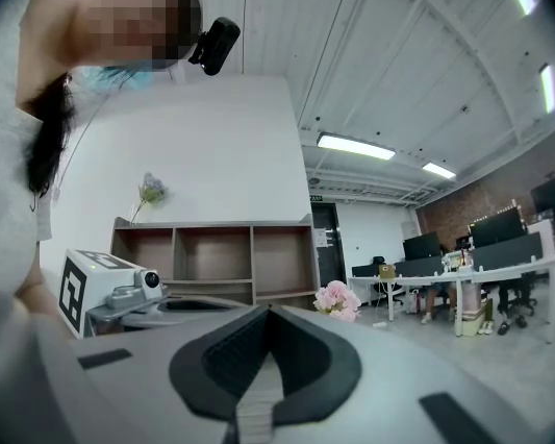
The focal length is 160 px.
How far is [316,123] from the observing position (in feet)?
6.144

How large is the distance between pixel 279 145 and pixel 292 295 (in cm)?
84.3

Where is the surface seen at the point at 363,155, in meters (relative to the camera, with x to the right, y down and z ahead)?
(1.501, -1.164, 2.453)

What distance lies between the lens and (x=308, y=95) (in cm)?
148.1

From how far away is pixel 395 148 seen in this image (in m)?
2.231

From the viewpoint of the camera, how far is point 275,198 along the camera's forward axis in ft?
2.671

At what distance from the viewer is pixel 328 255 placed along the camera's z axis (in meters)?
3.475

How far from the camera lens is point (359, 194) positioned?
3.700 metres

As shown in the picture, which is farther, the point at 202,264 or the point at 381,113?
the point at 381,113

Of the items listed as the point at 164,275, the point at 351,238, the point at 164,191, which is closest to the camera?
the point at 164,275

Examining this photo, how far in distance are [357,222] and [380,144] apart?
6.755 feet

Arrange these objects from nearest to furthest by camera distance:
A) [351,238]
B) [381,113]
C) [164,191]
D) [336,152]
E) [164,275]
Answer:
[164,275] → [164,191] → [381,113] → [336,152] → [351,238]

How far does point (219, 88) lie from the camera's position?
3.422ft

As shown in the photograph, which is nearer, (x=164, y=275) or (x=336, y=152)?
(x=164, y=275)

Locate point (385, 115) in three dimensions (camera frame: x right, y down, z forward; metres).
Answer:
(1.439, -1.439, 1.647)

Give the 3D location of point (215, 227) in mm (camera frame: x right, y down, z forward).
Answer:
(-243, 21, 586)

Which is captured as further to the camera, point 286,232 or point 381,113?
point 381,113

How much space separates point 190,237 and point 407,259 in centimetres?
283.2

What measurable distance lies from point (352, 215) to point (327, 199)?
763mm

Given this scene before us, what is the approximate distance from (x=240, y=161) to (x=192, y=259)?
0.575 meters

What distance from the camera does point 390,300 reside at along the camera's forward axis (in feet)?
7.401

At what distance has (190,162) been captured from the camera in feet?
2.613

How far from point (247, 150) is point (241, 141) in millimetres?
85
